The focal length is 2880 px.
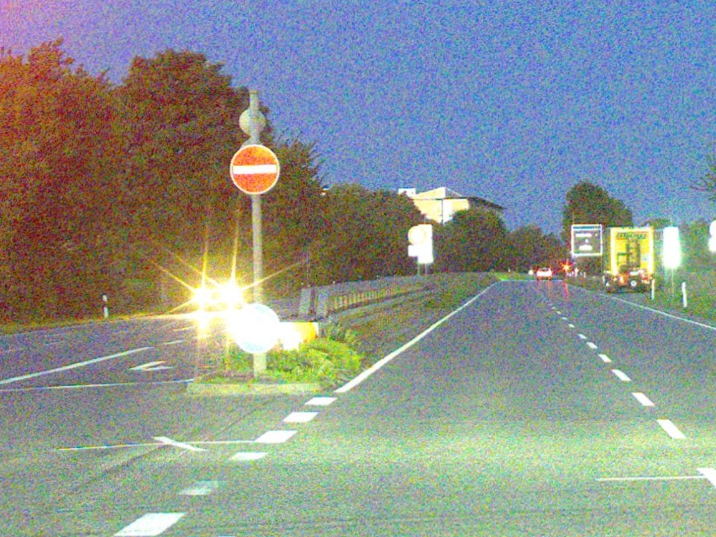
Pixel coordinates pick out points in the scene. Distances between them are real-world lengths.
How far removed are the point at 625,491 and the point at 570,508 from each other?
59.8 inches

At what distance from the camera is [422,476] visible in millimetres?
21046

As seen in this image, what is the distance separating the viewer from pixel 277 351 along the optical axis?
38810 millimetres

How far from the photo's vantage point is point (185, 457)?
23.1 meters

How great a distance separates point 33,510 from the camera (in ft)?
60.3

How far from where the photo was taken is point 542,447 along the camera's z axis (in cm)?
2439

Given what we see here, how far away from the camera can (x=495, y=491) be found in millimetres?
19673

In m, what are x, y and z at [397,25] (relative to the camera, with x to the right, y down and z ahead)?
(0.49, -2.92, 34.94)

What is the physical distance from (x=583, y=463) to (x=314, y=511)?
4746 millimetres

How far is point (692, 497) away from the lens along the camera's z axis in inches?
756

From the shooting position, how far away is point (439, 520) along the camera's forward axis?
1738cm

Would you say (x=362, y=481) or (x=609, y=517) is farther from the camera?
(x=362, y=481)

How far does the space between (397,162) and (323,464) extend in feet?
43.3

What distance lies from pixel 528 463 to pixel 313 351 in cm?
1676

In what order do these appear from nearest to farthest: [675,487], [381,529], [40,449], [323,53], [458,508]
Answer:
[381,529] → [458,508] → [675,487] → [40,449] → [323,53]

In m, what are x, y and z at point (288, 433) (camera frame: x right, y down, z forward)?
(-0.63, 1.49, 26.37)

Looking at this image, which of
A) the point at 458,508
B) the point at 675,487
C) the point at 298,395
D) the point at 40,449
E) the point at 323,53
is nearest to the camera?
the point at 458,508

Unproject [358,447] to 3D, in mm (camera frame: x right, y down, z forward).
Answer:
(1, 1510, 24411)

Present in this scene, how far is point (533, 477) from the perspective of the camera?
2102 cm

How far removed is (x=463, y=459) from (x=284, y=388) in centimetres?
1094

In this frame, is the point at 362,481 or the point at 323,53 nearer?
the point at 362,481

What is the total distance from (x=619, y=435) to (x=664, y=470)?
4.36 m
